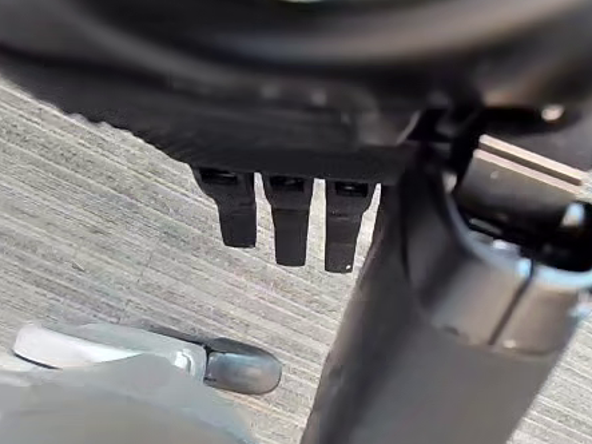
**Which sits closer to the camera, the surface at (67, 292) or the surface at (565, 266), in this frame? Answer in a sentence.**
Of the surface at (67, 292) and the surface at (565, 266), the lower depth value goes to the surface at (565, 266).

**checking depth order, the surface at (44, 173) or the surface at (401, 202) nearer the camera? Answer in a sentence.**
Of the surface at (44, 173) and the surface at (401, 202), the one in front from the camera's view is the surface at (401, 202).

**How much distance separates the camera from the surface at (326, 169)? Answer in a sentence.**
The distance between the lens and the surface at (326, 169) is 83 mm.

